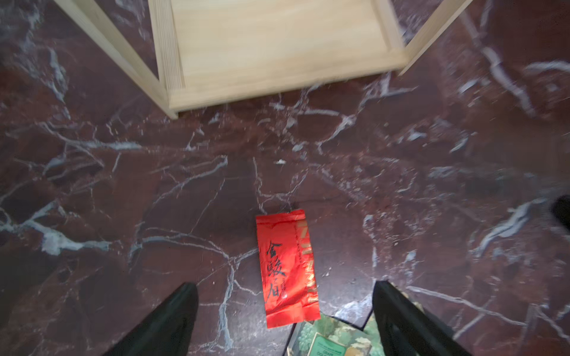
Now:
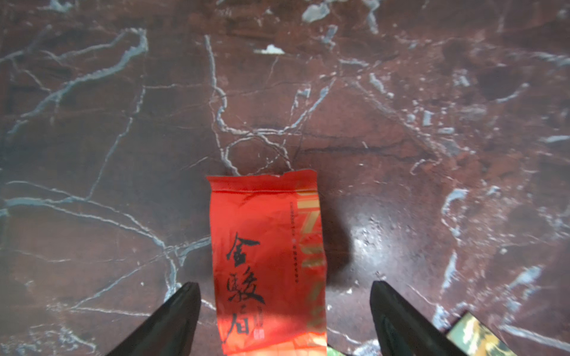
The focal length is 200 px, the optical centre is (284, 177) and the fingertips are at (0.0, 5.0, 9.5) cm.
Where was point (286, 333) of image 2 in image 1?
[297, 294]
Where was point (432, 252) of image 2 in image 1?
[363, 248]
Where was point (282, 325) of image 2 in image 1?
[295, 289]
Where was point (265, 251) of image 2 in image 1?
[284, 248]
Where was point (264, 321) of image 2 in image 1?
[286, 287]
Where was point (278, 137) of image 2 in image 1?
[285, 197]
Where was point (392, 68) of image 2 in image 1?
[330, 166]
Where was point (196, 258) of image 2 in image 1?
[245, 263]
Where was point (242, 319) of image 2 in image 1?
[275, 287]
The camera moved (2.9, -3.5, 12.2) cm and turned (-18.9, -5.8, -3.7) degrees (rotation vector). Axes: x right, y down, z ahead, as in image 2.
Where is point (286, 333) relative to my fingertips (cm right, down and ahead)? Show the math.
Same point in image 1: (297, 294)
Lens distortion: small
Without the rotation = (297, 294) rotated by (18.9, 5.8, 3.7) degrees = (310, 219)
Shift in y = 219 - 333 = -114 px
Pixels from centre = 219 - 177 = 42 px
Depth = (focal length * move down - pixels from centre * move ahead) / shift = (200 * (-3.5) - 42 * 12.2) / (-114) = (-700 - 512.4) / (-114) = -1212.4 / (-114) = 10.6 cm
Right of the camera ≈ 0.1 cm
Down from the camera ≈ 7.8 cm
From the fingertips = (right, down, depth) - fingertips = (0.1, 7.8, 10.6) - (0.0, 5.0, 9.5) = (0.1, 2.8, 1.1) cm
Is that point where the fingertips would close? no
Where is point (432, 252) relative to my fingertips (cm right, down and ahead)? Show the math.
Same point in image 1: (363, 248)
Lens distortion: small, but non-square pixels can throw off triangulation
Depth ≈ 11.4 cm
Right of the camera ≈ 8.5 cm
Down from the camera ≈ 4.1 cm
From the fingertips = (right, down, depth) - fingertips = (8.5, 4.1, 11.4) - (0.0, 5.0, 9.5) = (8.5, -0.9, 1.9) cm
Is that point where the fingertips would close? no
